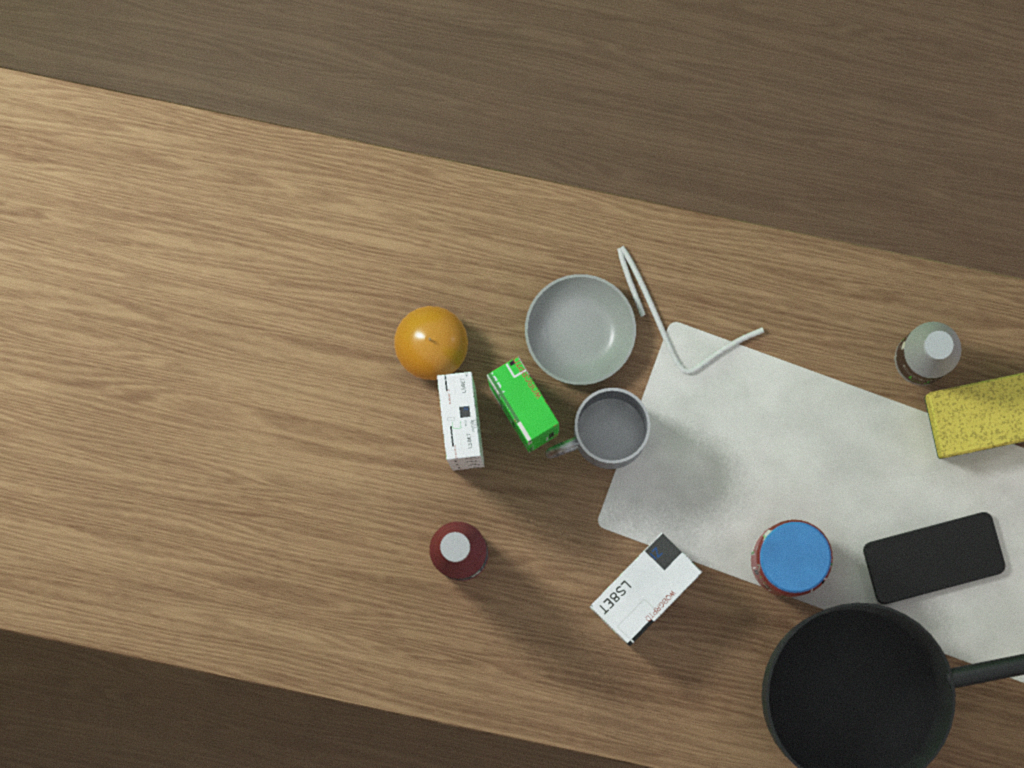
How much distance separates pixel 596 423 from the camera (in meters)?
3.400

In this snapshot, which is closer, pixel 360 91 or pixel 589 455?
pixel 589 455

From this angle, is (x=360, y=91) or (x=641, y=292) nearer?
(x=641, y=292)

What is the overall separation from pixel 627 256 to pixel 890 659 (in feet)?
1.730

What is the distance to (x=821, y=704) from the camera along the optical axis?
3.370 metres

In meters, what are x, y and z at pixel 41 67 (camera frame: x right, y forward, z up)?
(-0.634, 4.165, 0.426)

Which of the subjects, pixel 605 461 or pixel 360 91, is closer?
pixel 605 461

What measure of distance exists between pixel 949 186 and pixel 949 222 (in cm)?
4.9

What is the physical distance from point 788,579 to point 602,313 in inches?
14.64

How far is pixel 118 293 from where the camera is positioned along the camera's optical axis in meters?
3.424

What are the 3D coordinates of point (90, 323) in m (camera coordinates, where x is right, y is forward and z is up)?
(-0.467, 3.422, 0.067)

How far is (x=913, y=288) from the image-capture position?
11.202 feet

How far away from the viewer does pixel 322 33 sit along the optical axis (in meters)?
4.164

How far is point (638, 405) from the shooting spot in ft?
10.922

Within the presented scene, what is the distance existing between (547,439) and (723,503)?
0.208m

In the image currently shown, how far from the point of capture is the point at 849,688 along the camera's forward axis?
3372 millimetres

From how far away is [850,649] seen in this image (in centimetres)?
337.5
